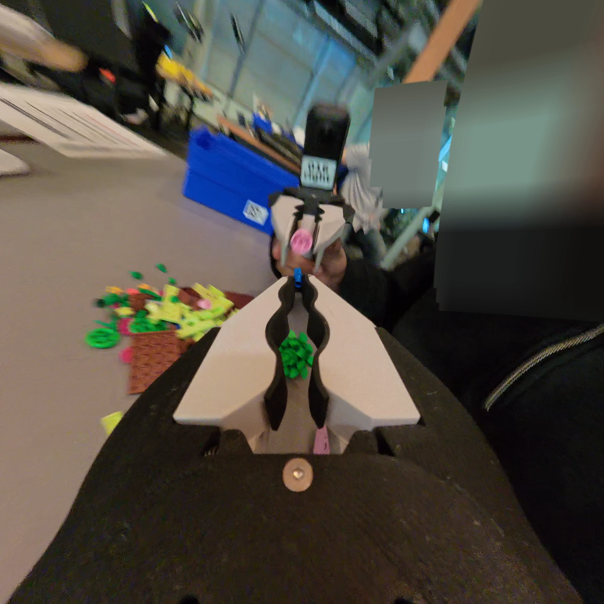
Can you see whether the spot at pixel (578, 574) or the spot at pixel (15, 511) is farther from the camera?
the spot at pixel (578, 574)
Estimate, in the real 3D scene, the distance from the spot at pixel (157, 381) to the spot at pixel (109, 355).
~153 millimeters
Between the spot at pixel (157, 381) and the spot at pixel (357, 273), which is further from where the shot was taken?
the spot at pixel (357, 273)
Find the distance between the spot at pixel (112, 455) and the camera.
~57 millimeters
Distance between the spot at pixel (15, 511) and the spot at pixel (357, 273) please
~392 millimeters
